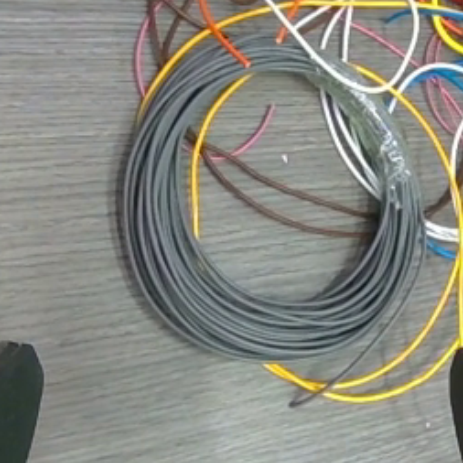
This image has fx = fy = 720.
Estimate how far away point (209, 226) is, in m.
0.26
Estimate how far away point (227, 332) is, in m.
0.25
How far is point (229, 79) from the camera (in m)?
0.26
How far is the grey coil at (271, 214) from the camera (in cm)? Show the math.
Real size ≈ 11.3 cm
Edge pixels: (230, 355), (316, 66)
Size in pixels = √((316 − 230)² + (355 − 66)²) = 302 px
Depth = focal length × real size ÷ size in pixels = 720 × 11.3 ÷ 302 = 26.9 cm
